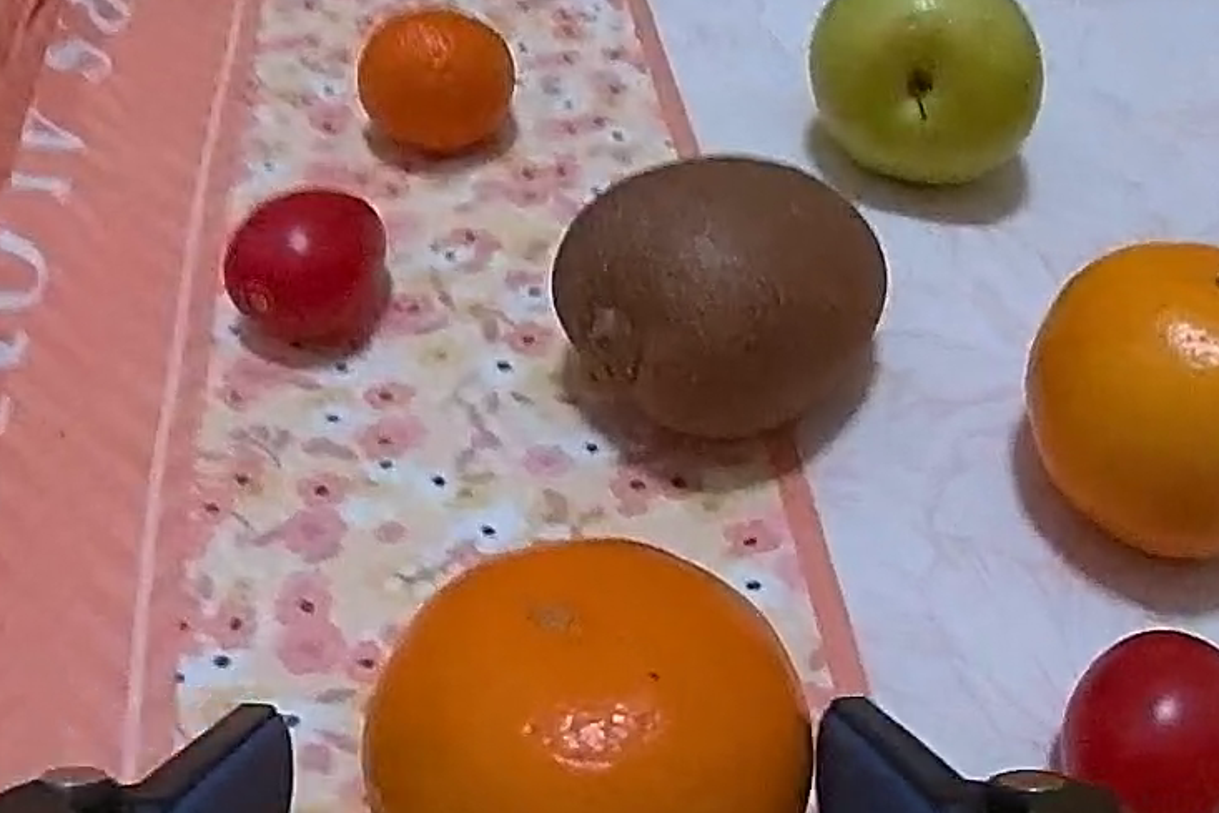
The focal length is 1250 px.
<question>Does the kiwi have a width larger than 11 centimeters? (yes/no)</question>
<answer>No.</answer>
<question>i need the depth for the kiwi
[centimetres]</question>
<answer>20.4 centimeters.</answer>
